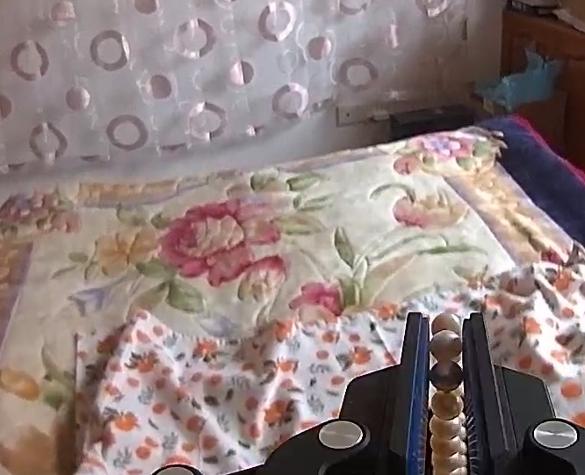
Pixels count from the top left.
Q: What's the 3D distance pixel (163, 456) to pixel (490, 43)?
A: Approx. 2.06 m.
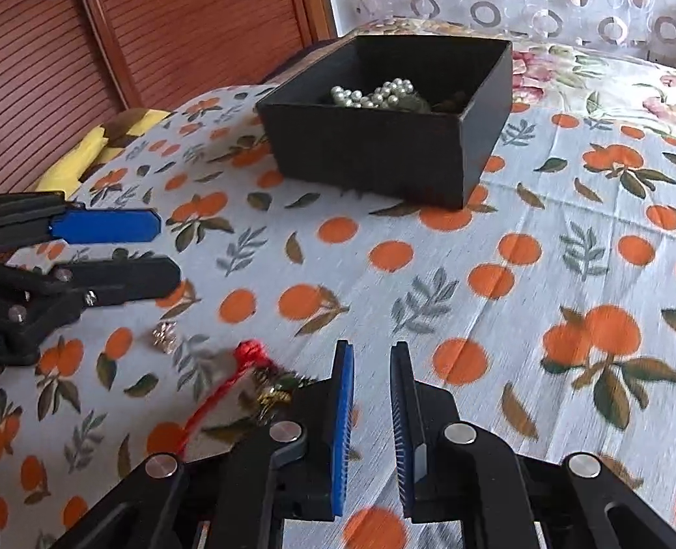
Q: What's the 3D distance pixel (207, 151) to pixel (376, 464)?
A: Approx. 0.29 m.
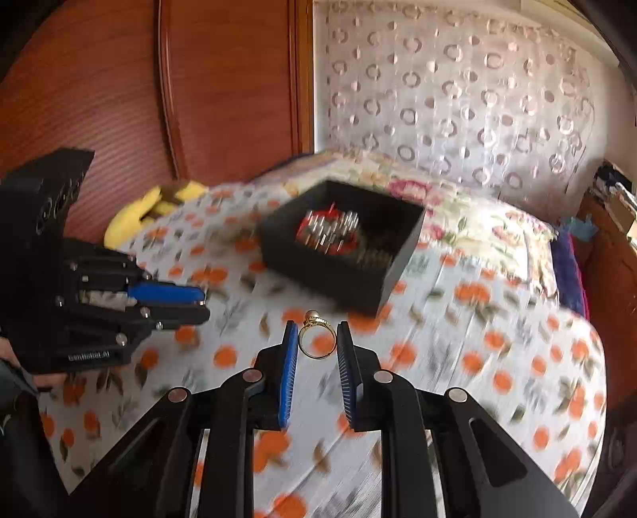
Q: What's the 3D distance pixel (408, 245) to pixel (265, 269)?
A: Approx. 0.14 m.
